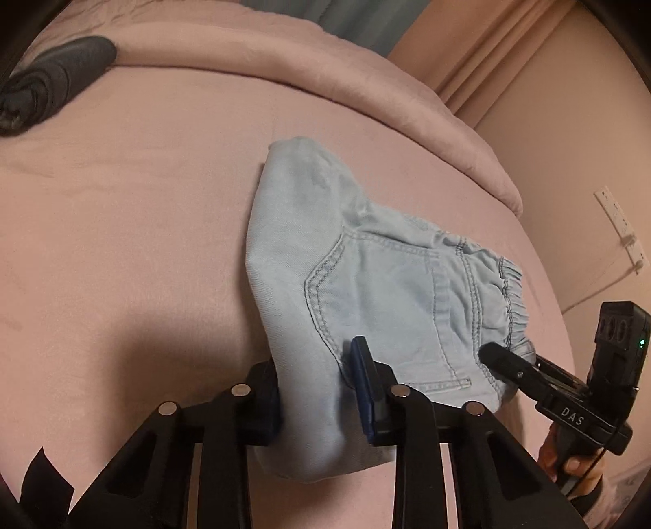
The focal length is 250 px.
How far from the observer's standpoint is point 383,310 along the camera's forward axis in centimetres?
15.7

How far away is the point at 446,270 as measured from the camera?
0.688 ft

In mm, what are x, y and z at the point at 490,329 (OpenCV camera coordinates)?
(160, 51, 200)

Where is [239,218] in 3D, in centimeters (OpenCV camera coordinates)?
(-5.6, -3.8, 15.8)

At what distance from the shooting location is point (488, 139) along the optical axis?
104.6 centimetres

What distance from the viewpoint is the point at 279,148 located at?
19.4 centimetres

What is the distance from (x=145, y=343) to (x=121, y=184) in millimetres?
117

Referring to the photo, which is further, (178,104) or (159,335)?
(178,104)

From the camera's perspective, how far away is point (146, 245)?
118mm

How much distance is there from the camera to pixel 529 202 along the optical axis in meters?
0.836

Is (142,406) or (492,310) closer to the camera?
(142,406)

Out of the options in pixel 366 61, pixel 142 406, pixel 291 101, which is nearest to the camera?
pixel 142 406

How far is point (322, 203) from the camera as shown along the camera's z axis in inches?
6.90

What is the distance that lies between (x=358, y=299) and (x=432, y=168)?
0.375 m

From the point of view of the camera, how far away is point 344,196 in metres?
0.192

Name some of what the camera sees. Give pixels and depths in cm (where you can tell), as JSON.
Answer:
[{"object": "dark rolled garment", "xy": [53, 77]}, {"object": "pink bed sheet", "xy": [143, 228], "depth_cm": 12.1}, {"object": "pants", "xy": [379, 293], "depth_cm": 16.3}, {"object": "rolled pink duvet", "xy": [285, 53]}, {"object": "white strip", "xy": [621, 226]}]

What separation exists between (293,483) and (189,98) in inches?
14.28

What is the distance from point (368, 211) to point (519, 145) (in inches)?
51.72
